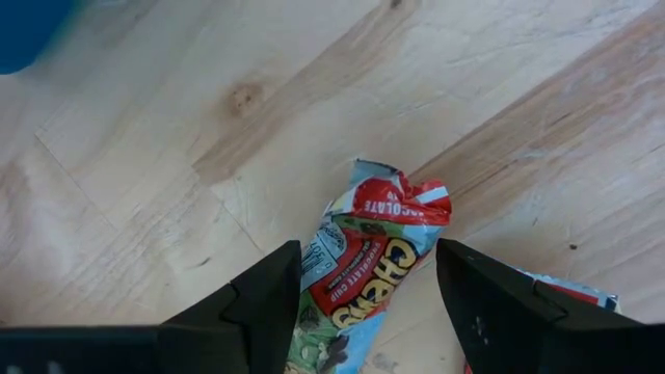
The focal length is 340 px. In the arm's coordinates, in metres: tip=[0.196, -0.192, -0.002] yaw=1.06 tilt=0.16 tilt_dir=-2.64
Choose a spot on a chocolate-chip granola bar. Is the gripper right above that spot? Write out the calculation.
Chocolate-chip granola bar: at (358, 264)
Where the gripper would land: (366, 249)
Error right in the picture ~ -0.001 m
Error up in the picture ~ 0.002 m
Picture right, in the arm's axes = (cos(yaw), sin(yaw)) = (cos(1.06), sin(1.06)) = (0.489, 0.872)
Picture up, in the arm's axes = (-sin(yaw), cos(yaw)) = (-0.872, 0.489)
Move = error right * picture right + error up * picture up = -0.001 * (0.489, 0.872) + 0.002 * (-0.872, 0.489) = (-0.002, 0.000) m
Target = tip + move = (0.196, -0.192) + (-0.002, 0.000) = (0.194, -0.192) m
Length of the move = sqrt((-0.002)**2 + 0.000**2) = 0.002 m
Lined up (within 0.02 m)? 0.002 < 0.02, so yes
